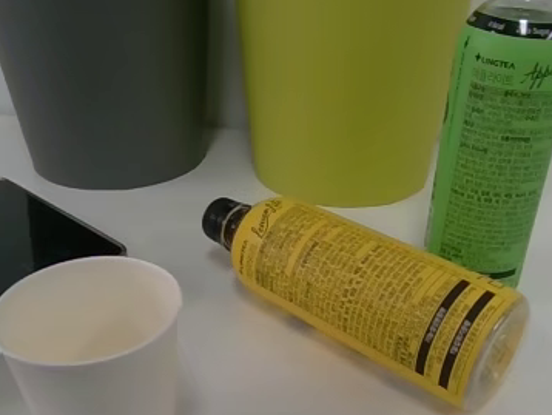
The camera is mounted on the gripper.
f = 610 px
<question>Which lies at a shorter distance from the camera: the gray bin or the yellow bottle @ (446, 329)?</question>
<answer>Pretty sure it's the yellow bottle.</answer>
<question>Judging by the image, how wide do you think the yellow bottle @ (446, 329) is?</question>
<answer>About 6 cm, judging by the image.</answer>
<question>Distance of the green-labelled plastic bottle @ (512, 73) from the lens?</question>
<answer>I'd estimate 30 cm.</answer>
